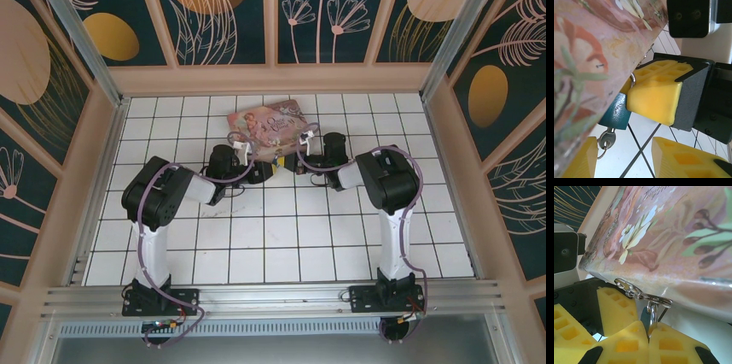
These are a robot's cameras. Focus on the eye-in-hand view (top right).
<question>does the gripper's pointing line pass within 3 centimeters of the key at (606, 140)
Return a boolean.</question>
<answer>True</answer>
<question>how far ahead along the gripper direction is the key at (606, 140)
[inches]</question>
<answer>0.3 inches.</answer>
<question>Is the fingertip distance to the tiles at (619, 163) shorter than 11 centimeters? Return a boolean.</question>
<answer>True</answer>
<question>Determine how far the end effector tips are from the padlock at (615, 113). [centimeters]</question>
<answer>2.0 centimeters.</answer>
